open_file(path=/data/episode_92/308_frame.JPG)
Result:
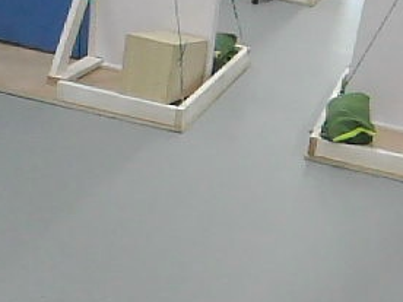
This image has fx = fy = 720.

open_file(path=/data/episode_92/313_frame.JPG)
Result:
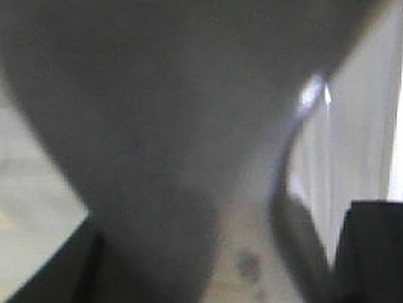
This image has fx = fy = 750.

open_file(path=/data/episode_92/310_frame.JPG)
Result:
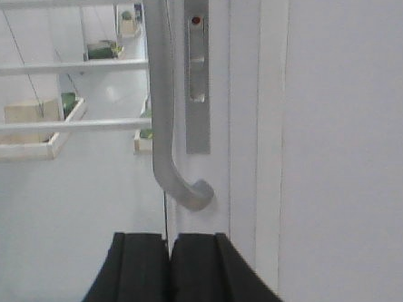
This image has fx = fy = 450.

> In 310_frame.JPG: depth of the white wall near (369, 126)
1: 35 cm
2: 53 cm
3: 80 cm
2: 53 cm
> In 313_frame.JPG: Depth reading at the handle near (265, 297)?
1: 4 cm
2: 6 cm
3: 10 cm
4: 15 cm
3: 10 cm
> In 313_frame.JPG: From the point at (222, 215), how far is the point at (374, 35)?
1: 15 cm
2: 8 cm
2: 8 cm
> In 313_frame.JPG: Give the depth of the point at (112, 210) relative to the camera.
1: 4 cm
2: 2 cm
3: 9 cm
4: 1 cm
3: 9 cm
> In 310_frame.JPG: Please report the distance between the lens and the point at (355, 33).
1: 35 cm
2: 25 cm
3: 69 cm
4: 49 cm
4: 49 cm
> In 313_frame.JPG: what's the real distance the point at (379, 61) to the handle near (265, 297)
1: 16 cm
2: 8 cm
2: 8 cm
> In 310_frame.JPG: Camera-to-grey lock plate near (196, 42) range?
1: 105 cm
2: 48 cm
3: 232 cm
2: 48 cm
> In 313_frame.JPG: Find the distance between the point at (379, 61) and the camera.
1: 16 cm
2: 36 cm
1: 16 cm
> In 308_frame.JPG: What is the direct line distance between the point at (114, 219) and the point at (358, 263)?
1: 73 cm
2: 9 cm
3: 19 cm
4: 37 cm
1: 73 cm
